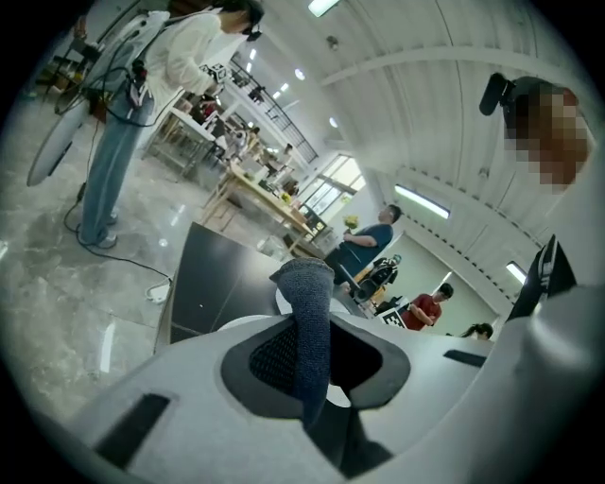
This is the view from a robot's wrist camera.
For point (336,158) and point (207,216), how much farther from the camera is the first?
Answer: about 19.8 feet
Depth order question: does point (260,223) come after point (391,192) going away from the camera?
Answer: no
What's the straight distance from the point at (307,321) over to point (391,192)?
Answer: about 15.5 feet
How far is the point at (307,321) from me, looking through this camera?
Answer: about 0.3 feet
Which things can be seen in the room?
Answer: The view includes several people, wooden tables, ceiling lights, a cable on the floor, a dark blue fabric item and a pale gripper.
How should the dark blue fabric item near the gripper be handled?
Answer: It should be held gently but securely, since it is soft and could slip or snag on the gripper.
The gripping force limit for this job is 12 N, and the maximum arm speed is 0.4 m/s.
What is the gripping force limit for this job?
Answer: The gripping force limit for this job is 12 N.
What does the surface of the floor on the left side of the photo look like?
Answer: The floor is grey, shiny and marbled, and it reflects the overhead lights.
